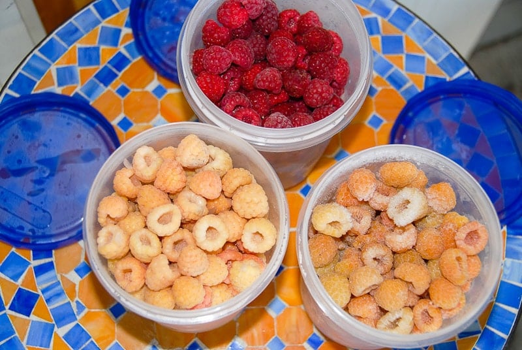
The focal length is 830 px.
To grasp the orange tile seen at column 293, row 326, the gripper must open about 1.0 inches.
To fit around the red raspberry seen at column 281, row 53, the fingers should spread 0.8 inches.
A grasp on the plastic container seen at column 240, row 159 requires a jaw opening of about 4.7 inches.
